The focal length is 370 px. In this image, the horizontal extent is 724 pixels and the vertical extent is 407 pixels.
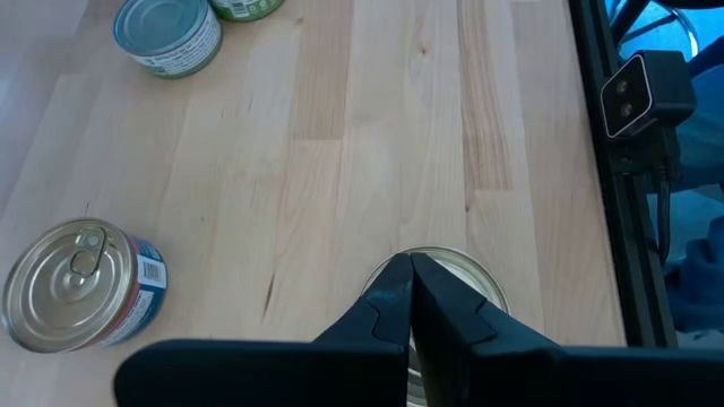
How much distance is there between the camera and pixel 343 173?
0.923ft

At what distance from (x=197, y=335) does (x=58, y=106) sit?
25.8 cm

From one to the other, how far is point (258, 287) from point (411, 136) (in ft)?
0.527

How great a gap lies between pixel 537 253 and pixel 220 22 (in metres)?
0.344

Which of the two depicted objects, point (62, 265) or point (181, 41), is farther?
point (181, 41)

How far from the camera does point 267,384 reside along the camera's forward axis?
35mm

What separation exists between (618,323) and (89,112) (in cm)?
44.8

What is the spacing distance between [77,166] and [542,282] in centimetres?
37.7

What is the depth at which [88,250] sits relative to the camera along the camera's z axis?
0.774 ft

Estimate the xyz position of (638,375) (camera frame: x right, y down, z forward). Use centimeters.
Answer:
(2.5, 1.6, 3.4)

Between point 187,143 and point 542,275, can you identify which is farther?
point 187,143

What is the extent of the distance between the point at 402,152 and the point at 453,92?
0.222ft

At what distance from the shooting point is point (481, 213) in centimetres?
26.1

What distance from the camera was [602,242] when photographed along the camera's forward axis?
0.810 feet

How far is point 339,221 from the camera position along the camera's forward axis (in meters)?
0.269

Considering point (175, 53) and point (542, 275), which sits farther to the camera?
point (175, 53)

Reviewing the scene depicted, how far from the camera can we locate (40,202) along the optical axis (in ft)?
0.980

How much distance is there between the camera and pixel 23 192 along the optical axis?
0.304 meters

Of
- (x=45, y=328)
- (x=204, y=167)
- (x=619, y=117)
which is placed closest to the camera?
(x=45, y=328)

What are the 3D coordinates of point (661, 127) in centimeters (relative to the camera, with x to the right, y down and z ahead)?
(18.2, -4.9, 22.2)

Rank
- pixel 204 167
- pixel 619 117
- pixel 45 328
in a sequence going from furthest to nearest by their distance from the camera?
pixel 204 167
pixel 619 117
pixel 45 328

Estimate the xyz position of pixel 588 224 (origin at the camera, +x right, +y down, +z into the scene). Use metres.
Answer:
(0.155, 0.012, 0.251)

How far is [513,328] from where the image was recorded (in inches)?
2.45
